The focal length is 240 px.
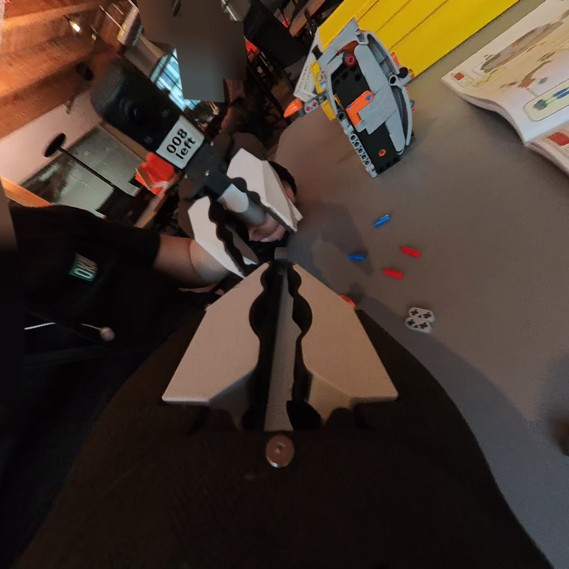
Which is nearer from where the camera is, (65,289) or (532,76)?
(532,76)

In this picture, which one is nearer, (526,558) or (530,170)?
(526,558)

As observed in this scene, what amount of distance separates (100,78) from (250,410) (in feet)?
0.893

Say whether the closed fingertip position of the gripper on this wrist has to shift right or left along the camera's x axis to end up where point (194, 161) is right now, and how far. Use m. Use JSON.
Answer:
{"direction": "left", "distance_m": 0.088}

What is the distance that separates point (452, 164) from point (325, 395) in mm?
241

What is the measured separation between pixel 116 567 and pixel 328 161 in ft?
1.368

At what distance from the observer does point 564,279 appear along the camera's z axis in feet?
0.408

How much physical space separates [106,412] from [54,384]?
0.267 meters

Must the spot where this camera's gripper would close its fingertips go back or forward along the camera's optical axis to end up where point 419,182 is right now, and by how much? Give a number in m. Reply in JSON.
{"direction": "forward", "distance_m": 0.072}

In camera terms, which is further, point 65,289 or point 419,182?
point 65,289

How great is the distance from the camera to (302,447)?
0.051 meters

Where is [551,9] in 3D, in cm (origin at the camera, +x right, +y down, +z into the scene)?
(24.9, -25.6, 22.2)

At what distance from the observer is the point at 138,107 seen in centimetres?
18.2

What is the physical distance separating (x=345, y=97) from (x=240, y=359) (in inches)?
9.85

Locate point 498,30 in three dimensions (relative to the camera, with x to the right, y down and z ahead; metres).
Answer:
(0.233, -0.277, 0.261)

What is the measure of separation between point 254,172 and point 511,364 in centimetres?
19.0

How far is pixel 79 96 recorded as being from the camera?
4813 mm

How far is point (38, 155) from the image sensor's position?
4.020 metres

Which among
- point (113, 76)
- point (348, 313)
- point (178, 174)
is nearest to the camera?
point (348, 313)

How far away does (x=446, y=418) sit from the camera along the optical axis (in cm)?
6.0

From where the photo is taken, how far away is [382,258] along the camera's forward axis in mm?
208

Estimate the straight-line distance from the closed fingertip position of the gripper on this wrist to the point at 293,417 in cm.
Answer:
12.1

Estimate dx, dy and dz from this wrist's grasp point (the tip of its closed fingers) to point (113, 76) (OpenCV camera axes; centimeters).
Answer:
(-11.7, -13.1, 1.3)

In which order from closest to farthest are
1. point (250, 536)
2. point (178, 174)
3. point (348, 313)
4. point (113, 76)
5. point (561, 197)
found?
1. point (250, 536)
2. point (348, 313)
3. point (561, 197)
4. point (113, 76)
5. point (178, 174)

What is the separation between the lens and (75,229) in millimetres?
335

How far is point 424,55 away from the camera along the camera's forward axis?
11.96 inches

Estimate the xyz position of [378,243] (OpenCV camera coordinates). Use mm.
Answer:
(86, -38, 220)
